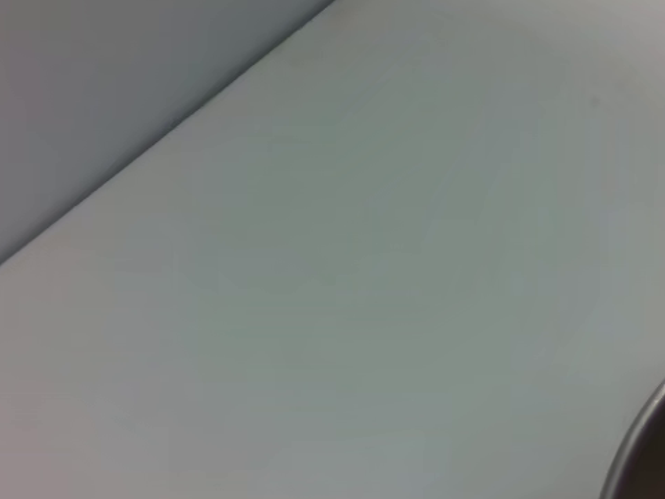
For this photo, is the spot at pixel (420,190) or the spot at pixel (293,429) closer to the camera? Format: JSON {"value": "spot at pixel (293,429)"}
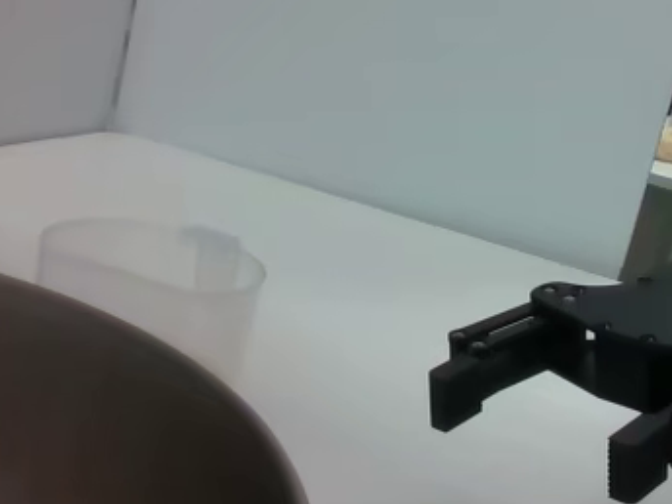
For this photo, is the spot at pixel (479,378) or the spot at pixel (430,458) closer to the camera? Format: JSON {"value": "spot at pixel (479,378)"}
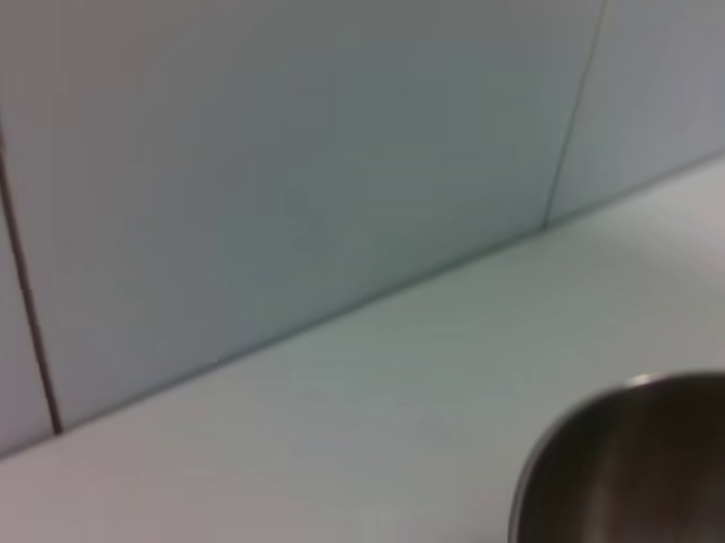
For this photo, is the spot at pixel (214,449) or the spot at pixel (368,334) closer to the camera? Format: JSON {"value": "spot at pixel (214,449)"}
